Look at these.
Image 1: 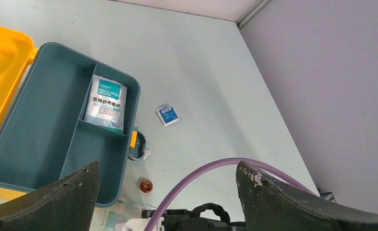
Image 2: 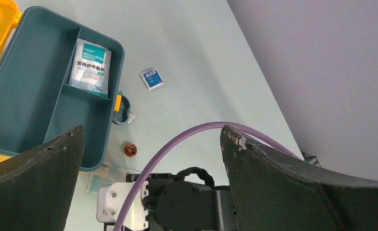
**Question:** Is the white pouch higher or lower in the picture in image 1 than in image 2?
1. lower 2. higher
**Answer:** 1

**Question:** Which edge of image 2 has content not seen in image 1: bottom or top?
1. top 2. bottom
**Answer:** 2

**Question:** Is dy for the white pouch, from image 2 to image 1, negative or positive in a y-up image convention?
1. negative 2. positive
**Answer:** 1

